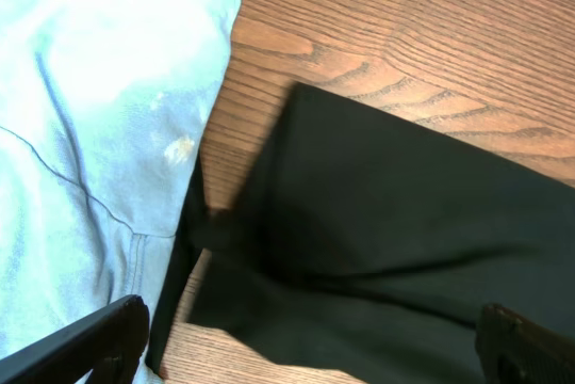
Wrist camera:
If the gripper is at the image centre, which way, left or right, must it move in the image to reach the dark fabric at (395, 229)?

right

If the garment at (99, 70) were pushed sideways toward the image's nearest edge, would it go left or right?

left

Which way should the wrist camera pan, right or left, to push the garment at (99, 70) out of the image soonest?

right

